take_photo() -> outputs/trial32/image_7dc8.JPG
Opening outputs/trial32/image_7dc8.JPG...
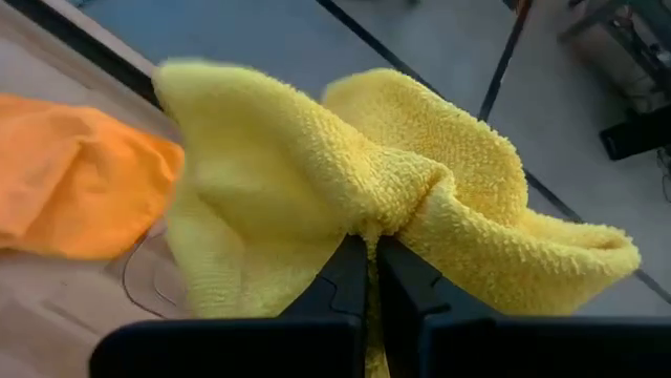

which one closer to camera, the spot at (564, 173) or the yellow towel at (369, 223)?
yellow towel at (369, 223)
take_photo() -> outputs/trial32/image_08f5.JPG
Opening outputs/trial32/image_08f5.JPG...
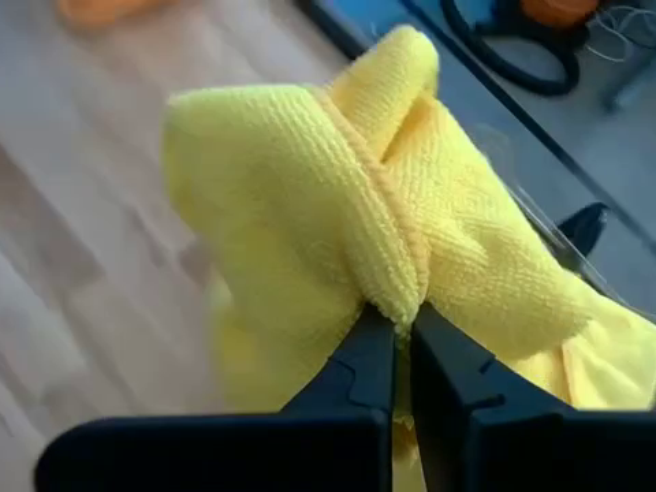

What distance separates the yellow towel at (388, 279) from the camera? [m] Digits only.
0.09
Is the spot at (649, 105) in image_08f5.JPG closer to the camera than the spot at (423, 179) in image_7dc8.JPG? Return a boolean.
False
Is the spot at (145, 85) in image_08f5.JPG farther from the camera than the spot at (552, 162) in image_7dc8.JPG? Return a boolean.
False
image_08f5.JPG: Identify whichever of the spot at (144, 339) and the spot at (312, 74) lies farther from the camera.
spot at (312, 74)
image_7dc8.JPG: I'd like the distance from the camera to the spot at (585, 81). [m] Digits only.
2.65
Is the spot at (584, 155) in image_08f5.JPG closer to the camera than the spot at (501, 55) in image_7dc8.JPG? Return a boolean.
True
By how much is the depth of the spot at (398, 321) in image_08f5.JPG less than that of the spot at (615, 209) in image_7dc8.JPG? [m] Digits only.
2.26
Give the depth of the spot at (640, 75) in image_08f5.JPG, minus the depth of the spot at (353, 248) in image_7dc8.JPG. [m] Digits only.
1.91
